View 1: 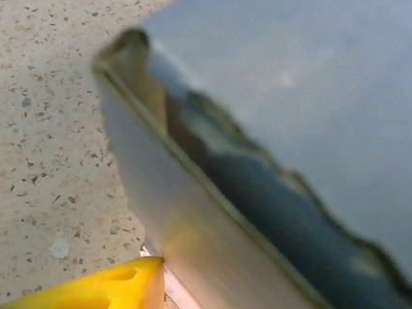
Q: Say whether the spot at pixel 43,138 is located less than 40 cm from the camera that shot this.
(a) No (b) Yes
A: (b) Yes
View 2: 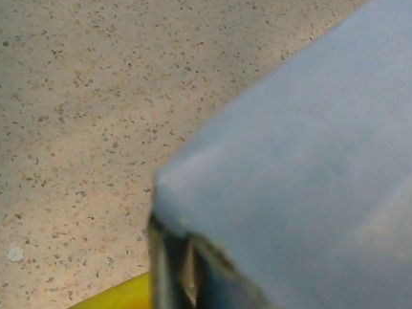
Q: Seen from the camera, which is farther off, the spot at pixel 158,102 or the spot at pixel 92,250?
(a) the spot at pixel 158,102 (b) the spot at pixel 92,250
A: (a) the spot at pixel 158,102
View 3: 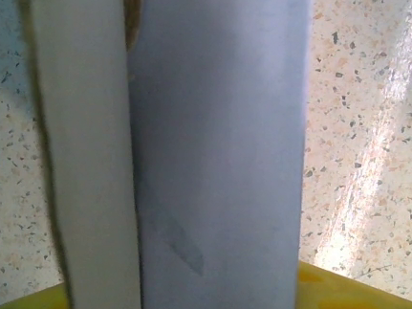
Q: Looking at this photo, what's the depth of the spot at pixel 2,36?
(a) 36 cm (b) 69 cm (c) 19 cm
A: (c) 19 cm
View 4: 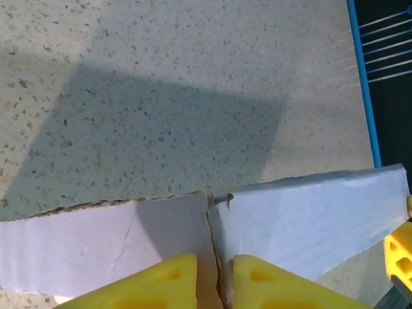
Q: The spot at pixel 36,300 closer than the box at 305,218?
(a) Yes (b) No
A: (b) No
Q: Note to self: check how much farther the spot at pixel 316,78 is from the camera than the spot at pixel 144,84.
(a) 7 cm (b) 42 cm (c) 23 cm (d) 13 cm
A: (c) 23 cm
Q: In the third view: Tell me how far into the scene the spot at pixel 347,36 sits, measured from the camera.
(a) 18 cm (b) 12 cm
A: (a) 18 cm
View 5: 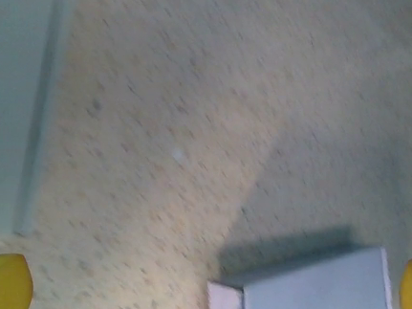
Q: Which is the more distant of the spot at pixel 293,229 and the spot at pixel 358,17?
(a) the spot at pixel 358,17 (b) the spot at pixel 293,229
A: (a) the spot at pixel 358,17
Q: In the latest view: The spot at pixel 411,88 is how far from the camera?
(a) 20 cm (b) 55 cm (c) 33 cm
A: (b) 55 cm
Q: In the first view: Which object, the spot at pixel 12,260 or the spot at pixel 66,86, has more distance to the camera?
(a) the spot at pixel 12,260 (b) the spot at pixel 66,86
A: (b) the spot at pixel 66,86
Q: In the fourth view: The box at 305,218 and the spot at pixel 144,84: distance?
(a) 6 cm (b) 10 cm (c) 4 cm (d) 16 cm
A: (d) 16 cm
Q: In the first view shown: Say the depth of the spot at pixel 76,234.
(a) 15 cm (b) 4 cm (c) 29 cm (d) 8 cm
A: (a) 15 cm
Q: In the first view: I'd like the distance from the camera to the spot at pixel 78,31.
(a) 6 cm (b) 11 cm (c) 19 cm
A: (c) 19 cm
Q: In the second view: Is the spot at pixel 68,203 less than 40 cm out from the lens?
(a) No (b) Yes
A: (b) Yes
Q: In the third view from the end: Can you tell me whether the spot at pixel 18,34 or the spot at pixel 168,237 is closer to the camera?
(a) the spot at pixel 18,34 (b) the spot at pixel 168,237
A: (b) the spot at pixel 168,237
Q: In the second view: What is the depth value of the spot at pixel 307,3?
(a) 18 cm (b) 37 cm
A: (b) 37 cm
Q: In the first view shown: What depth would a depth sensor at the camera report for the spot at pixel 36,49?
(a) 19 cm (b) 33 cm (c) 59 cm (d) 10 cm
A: (a) 19 cm
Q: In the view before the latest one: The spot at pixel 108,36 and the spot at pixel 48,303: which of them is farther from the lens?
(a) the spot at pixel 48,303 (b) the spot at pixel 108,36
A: (b) the spot at pixel 108,36
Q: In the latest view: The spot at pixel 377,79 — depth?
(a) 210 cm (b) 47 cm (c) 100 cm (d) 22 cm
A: (b) 47 cm
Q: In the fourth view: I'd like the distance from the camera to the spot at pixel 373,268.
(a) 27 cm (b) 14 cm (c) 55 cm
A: (c) 55 cm
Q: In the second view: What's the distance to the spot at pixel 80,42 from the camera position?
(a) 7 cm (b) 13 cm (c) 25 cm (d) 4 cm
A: (c) 25 cm
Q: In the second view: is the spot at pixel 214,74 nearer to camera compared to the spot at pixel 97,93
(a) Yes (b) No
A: (b) No
